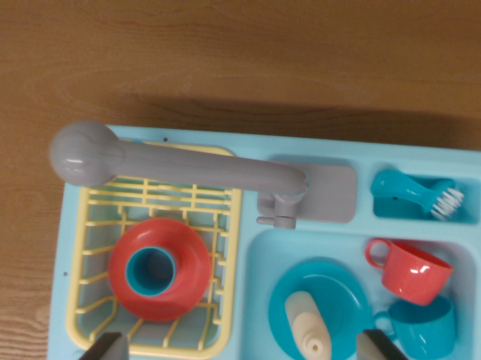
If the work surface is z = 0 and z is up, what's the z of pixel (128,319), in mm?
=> 56 mm
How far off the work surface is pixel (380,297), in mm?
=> 41 mm
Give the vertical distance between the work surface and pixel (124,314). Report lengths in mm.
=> 51 mm
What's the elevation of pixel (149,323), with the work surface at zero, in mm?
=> 60 mm
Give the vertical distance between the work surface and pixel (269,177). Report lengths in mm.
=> 258 mm
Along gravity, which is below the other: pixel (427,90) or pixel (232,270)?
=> pixel (427,90)
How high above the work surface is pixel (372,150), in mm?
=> 100 mm
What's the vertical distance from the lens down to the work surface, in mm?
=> 506 mm
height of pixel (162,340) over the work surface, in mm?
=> 94 mm
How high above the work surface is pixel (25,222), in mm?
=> 0 mm
